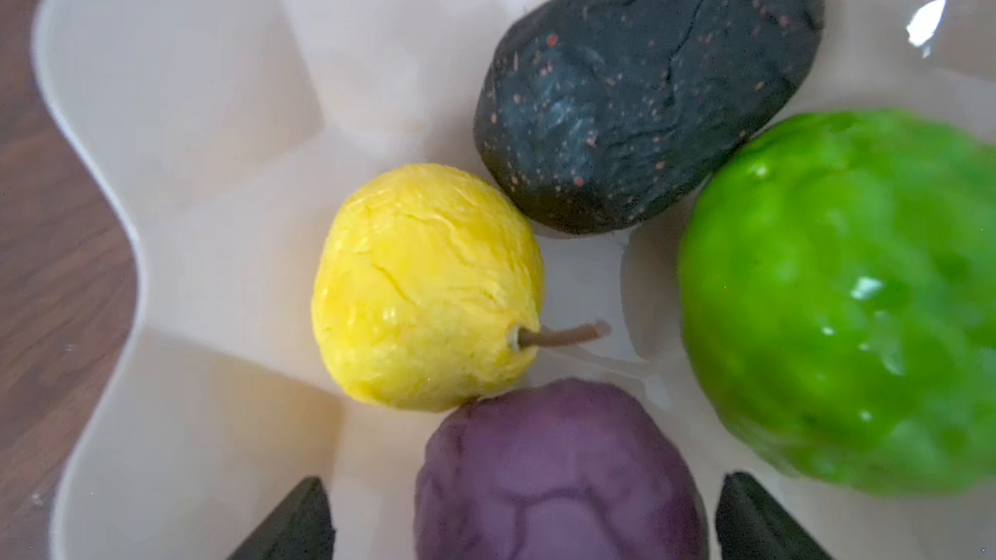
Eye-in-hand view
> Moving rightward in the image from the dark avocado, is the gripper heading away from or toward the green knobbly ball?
toward
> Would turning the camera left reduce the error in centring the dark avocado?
no
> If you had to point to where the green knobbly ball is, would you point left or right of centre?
right
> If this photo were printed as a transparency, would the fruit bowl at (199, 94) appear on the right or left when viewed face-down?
right
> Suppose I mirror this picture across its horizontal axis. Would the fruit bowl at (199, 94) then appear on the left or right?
left
